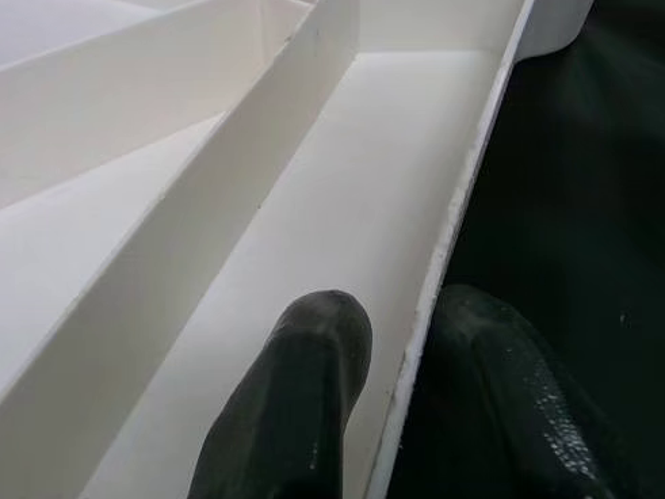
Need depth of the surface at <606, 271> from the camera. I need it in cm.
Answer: 14.8
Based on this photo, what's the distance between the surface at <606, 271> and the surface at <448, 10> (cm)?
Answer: 12.1
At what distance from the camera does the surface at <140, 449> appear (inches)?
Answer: 4.9
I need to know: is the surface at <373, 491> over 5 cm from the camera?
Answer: yes
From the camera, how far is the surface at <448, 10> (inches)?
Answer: 8.4
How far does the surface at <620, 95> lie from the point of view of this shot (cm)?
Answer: 20.3
